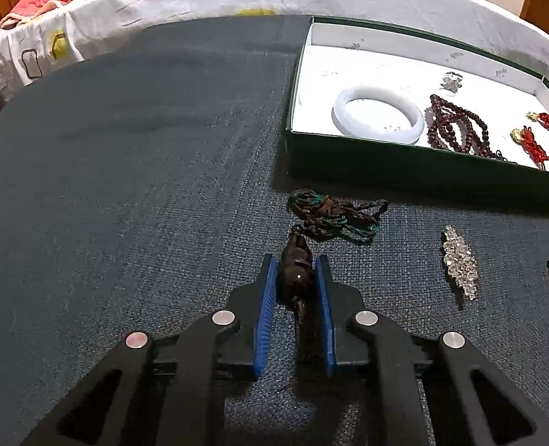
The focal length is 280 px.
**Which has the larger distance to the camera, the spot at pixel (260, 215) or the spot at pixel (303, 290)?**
Looks like the spot at pixel (260, 215).

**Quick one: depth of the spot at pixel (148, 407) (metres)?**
That's 0.053 metres.

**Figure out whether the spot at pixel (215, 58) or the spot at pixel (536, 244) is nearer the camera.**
That would be the spot at pixel (536, 244).

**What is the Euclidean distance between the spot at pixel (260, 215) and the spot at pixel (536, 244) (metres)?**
About 0.182 metres.

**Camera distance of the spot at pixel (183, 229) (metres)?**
That's 0.146 metres.

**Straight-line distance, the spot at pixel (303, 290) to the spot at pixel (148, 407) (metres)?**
Estimated: 0.079 metres.

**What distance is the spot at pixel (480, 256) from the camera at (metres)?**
Roughly 0.129 metres.

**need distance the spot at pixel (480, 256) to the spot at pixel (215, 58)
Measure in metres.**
Roughly 0.285 metres in a straight line.

